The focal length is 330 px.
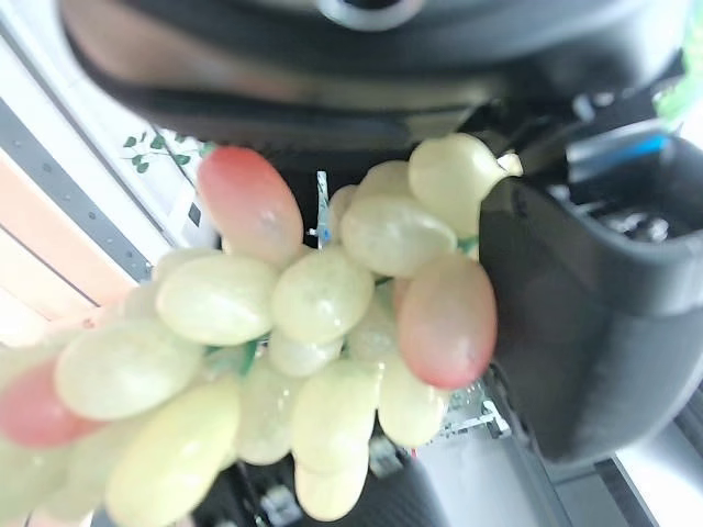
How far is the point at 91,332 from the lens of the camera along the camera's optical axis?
82mm

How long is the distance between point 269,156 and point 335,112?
0.065 ft

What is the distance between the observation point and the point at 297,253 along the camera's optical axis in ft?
0.287

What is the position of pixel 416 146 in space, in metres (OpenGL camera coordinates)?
(0.010, 0.027, -0.071)

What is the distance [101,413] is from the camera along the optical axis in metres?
0.078

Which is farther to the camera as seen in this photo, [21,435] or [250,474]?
[250,474]

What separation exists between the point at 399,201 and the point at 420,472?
10.5cm

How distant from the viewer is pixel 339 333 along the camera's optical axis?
0.307ft

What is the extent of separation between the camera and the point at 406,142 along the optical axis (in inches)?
2.45

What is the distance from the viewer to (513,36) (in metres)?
0.043

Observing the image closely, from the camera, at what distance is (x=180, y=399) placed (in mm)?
75

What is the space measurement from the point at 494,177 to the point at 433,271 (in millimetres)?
22

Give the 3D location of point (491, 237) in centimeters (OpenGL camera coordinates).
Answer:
(2.3, 0.7, -6.3)

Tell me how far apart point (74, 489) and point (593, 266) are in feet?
0.436

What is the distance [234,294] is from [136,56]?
4.6 centimetres

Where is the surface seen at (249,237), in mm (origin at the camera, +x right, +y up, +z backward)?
(-28, 9, -79)

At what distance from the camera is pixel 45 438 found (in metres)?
0.082

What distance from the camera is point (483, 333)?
6.5cm

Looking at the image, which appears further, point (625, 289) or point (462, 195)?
point (462, 195)

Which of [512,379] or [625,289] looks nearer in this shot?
[625,289]

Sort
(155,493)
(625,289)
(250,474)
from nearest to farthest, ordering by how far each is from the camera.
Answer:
(625,289)
(155,493)
(250,474)

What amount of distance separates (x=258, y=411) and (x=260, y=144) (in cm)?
6.8

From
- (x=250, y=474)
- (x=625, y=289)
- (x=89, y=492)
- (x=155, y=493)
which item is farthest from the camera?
(x=250, y=474)
